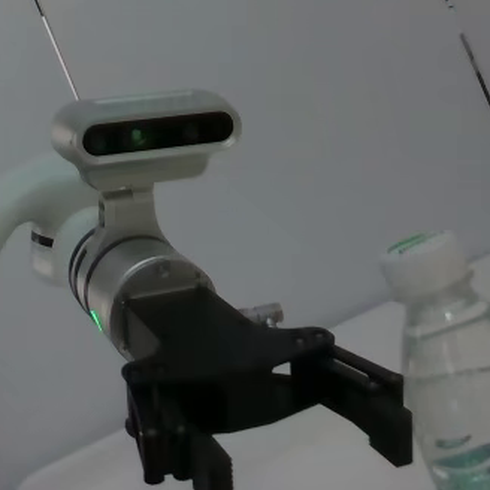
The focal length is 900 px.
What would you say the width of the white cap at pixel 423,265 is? ~3.1 cm
